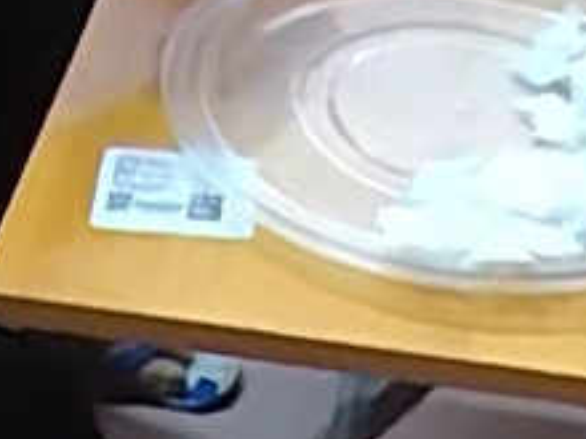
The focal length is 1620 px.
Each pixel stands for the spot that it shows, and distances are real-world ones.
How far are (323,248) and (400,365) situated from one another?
5.0 cm

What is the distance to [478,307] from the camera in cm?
56.4

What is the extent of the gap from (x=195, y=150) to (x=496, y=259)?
4.80 inches

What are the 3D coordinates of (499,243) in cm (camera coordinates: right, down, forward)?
(7.3, 0.8, 57.6)

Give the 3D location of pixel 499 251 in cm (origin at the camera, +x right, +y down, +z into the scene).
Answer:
(7.3, 1.1, 57.5)

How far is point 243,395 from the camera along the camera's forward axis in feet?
3.979

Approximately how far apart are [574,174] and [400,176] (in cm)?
6.6

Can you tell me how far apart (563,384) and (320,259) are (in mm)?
93

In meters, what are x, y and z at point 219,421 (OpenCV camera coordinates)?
(-0.055, 0.152, 1.214)

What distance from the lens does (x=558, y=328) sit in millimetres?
562

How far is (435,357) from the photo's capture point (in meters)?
0.553

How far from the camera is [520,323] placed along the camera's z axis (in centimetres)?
56.5

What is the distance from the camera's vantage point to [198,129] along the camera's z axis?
61.6 cm

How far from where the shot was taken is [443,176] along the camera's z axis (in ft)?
2.008

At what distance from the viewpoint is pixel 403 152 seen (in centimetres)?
62.8

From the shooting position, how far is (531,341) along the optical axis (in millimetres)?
557
